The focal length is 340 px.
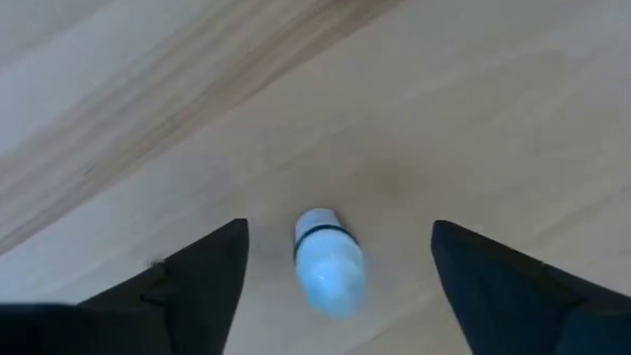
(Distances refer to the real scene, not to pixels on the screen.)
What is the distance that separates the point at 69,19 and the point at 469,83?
12.9 centimetres

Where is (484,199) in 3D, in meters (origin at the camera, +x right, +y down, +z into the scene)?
(0.059, 0.008, 0.121)

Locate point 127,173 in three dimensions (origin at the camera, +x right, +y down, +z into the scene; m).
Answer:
(-0.061, -0.001, 0.111)

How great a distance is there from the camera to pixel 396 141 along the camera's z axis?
0.380ft

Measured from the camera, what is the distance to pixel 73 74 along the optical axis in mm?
106

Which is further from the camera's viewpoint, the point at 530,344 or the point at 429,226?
the point at 429,226

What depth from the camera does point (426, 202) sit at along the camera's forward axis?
119 mm

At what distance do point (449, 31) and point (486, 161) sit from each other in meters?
0.046

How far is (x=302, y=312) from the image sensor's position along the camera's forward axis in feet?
0.397

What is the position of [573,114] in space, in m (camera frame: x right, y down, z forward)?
(0.090, -0.022, 0.119)

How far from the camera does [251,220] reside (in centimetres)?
11.6

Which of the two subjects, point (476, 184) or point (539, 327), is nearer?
point (539, 327)

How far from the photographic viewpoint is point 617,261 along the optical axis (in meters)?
0.128

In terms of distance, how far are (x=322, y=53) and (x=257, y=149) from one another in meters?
0.038

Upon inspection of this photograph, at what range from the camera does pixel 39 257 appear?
0.112 metres

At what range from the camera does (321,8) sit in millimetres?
109

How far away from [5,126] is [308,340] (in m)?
0.122

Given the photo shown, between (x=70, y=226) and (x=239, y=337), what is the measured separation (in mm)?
68

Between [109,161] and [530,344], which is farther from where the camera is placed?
[109,161]

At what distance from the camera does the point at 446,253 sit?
0.329 feet
